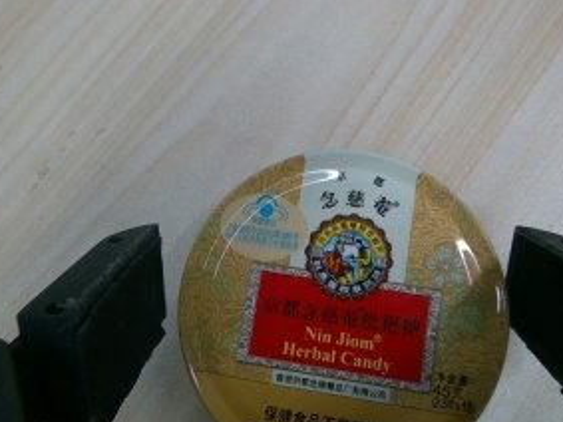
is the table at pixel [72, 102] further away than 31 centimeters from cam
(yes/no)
no
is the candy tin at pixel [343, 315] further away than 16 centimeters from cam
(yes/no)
no
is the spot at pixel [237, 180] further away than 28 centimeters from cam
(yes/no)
no
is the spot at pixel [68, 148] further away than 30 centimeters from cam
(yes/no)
no
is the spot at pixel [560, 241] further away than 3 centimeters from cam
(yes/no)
yes
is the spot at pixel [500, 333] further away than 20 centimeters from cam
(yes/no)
no
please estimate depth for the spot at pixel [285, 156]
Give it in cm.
12.1 centimeters
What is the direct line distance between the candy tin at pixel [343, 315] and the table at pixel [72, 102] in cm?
10.1 centimeters
